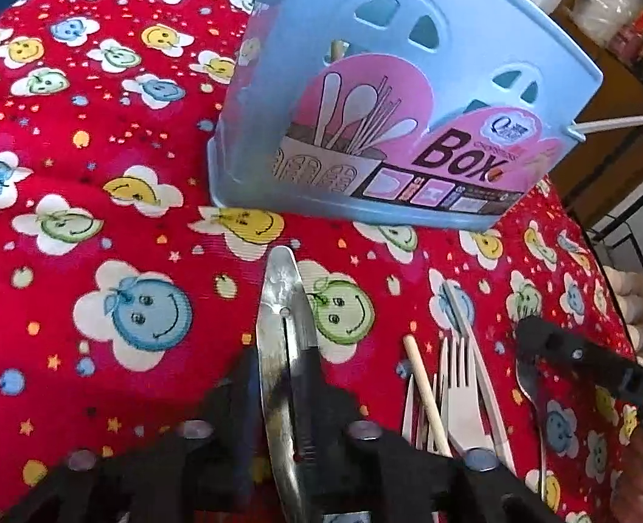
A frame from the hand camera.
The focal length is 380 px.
The depth of the surface at (386,460) is 7.2 cm.
The camera's distance to the surface at (295,132) comes out to 13.2 cm.
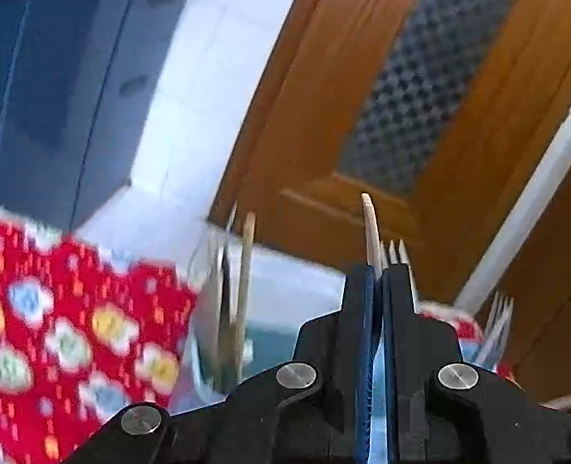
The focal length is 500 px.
The depth of the surface at (382,27) is 125.5 cm.
The camera's distance to the surface at (353,96) comes out to 135.9 cm.
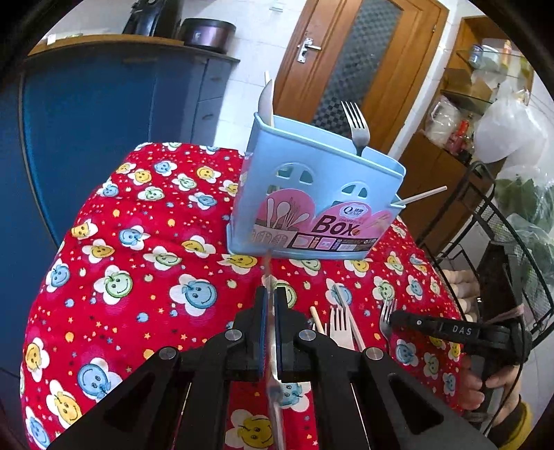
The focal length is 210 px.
The depth of the surface at (159,169) is 29.2 cm.
The camera's distance to the surface at (245,343) comes out to 7.8 cm.
